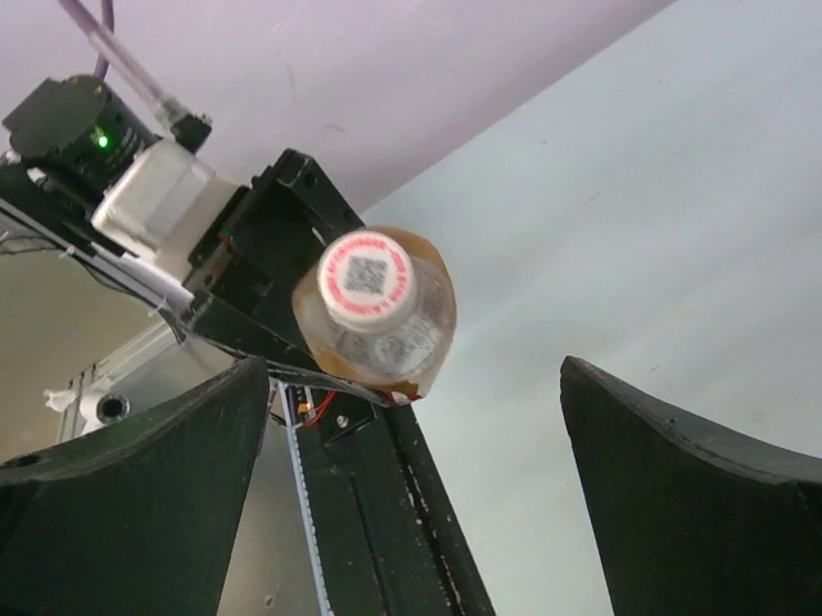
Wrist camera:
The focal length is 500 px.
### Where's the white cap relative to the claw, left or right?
Left

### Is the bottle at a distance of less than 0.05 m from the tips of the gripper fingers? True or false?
True

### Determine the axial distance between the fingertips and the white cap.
0.028 m

